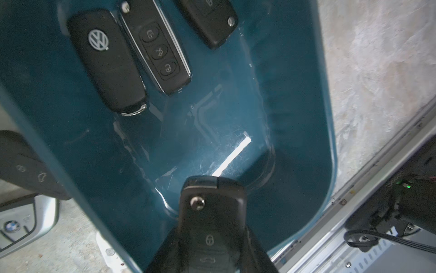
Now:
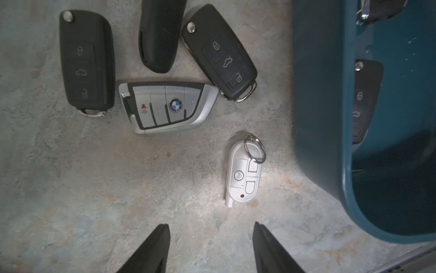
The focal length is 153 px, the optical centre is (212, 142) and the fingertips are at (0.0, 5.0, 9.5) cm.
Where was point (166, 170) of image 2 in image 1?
[44, 268]
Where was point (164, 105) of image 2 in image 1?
out of view
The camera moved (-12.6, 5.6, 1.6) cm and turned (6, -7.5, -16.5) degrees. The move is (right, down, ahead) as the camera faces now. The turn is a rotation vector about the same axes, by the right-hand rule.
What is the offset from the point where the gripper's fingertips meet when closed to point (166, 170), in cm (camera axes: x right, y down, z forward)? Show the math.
In image 1: (44, 268)
Lens distortion: small
Without the rotation = (44, 268) rotated by (-6, 7.5, 16.5) degrees = (46, 228)
Disparity in x = 46 - 166 = -120 px
Pixels from centre = 46 - 212 = -166 px
Depth = (focal length * move right - pixels from centre * move ahead) / disparity = (153 * (-12.6) - (-166) * 1.6) / (-120) = (-1927.8 - (-265.6)) / (-120) = -1662.2 / (-120) = 13.9 cm
Right of the camera = (x - centre x) * depth / focal length = (166 - 212) * 13.9 / 153 = -4.2 cm
Down from the camera = (y - centre y) * depth / focal length = (170 - 142) * 13.9 / 153 = 2.5 cm
Offset = (right, down, depth) - fingertips = (-4.2, 2.5, 13.9) - (0.0, 5.0, 9.5) = (-4.2, -2.5, 4.4) cm
If I closed now, would that point be between the fingertips? no
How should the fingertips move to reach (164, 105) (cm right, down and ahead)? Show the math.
In image 1: out of view, so can't triangulate
Depth by eye ≈ 11.9 cm
Right of the camera ≈ -3.8 cm
Down from the camera ≈ -2.6 cm
Offset = (right, down, depth) - fingertips = (-3.8, -2.6, 11.9) - (0.0, 5.0, 9.5) = (-3.8, -7.6, 2.4) cm
If I closed now, would that point be between the fingertips? no
